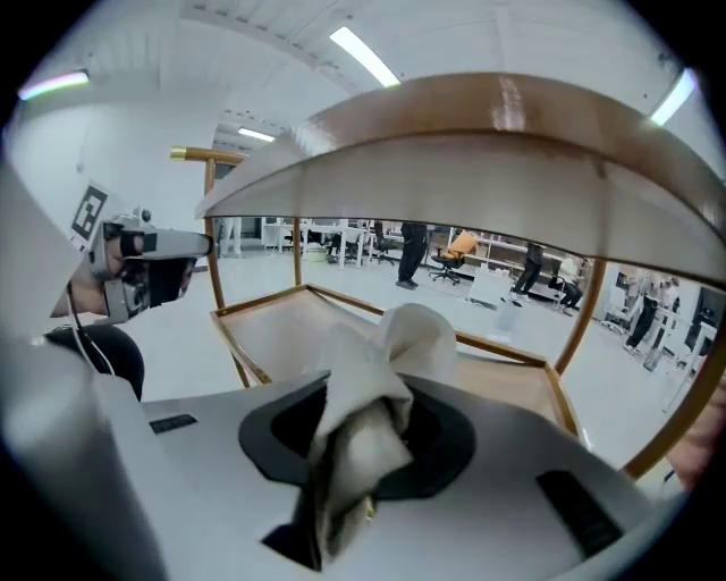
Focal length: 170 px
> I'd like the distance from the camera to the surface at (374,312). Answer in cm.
42.4 centimetres.
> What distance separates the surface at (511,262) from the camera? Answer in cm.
Close to 319.4 centimetres.
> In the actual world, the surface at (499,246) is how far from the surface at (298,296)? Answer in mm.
approx 4586 millimetres
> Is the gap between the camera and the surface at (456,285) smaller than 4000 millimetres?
Yes.
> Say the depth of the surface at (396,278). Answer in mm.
2952 millimetres or so.
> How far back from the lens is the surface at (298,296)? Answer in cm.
Its depth is about 47.1 centimetres.
